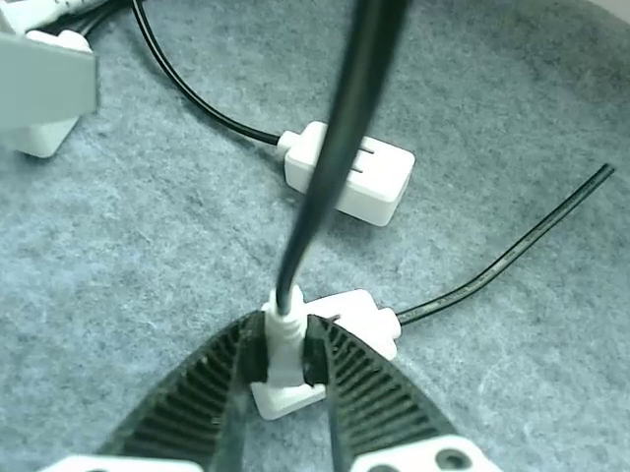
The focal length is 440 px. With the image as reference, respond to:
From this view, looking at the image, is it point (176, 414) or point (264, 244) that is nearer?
point (176, 414)

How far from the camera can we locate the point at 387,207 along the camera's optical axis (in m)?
0.180

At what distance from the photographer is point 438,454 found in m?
0.073

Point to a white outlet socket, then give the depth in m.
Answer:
[358,315], 0.159 m

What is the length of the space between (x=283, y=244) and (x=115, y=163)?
0.253ft

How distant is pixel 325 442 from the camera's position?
0.508 ft

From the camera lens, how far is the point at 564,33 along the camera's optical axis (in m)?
0.287

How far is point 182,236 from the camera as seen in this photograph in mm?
176

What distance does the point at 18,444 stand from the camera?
0.451 ft

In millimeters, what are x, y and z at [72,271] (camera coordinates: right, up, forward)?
(-92, -13, 162)

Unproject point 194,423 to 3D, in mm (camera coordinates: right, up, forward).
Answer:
(-25, -35, 83)

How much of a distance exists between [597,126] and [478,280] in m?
0.138

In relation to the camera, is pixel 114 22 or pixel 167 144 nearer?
pixel 167 144

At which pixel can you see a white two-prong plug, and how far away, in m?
[286,346], 0.115 m

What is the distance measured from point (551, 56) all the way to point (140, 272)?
0.870 ft

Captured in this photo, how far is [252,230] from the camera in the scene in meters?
0.184

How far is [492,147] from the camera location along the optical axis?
0.760ft

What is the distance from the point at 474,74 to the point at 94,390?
0.789 ft
